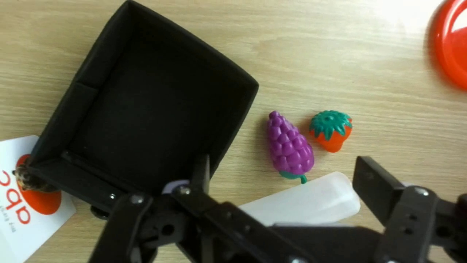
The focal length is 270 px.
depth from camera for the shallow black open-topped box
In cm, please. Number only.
28.5
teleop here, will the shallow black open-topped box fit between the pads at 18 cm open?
Yes.
